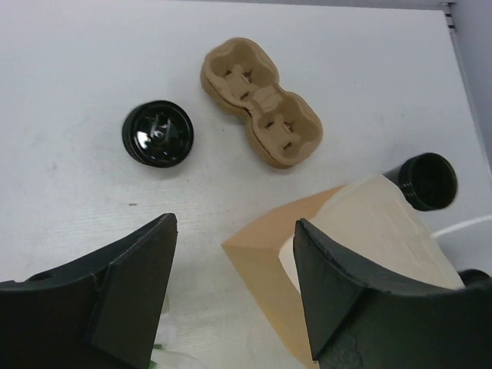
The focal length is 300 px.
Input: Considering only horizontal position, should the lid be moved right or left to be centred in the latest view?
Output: Right
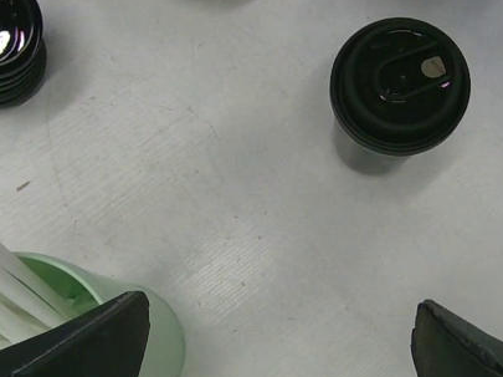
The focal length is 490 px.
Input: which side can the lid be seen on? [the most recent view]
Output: Right
